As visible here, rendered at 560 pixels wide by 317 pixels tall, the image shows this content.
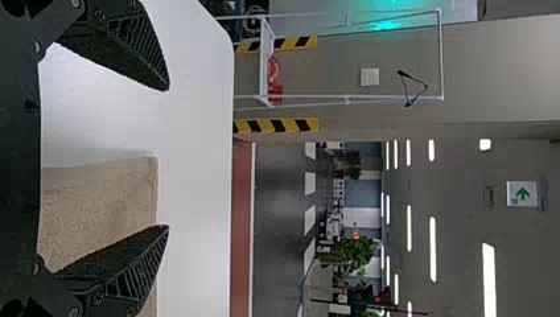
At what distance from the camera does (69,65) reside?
23.6cm

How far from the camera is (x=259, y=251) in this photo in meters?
3.448

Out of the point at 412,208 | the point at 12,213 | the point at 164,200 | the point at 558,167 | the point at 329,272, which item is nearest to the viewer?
the point at 12,213

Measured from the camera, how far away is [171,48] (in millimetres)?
370

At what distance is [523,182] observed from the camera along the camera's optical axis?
8.354 feet

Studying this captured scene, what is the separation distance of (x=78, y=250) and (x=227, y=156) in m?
0.315

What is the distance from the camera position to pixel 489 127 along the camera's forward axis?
199.6 centimetres

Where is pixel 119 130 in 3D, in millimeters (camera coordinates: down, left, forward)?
(-27, 162, 287)

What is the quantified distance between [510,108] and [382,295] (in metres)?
5.441

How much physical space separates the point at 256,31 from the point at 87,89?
7.442 ft

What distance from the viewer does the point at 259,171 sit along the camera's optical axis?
345.2 cm

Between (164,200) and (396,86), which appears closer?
(164,200)

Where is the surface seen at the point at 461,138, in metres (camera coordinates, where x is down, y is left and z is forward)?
(-0.165, -1.553, 2.431)

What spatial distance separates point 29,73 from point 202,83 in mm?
365

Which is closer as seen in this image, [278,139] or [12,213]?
[12,213]

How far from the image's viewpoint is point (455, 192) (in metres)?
4.686

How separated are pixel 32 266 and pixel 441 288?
6.435m

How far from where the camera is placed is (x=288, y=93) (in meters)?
2.198

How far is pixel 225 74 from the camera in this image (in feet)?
1.730

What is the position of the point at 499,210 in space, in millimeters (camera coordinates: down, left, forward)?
(615, -2528, 3257)

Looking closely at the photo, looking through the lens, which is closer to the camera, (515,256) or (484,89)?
(484,89)

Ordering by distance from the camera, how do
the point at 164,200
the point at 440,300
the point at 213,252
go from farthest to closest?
the point at 440,300 → the point at 213,252 → the point at 164,200

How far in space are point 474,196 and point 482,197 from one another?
0.291 metres
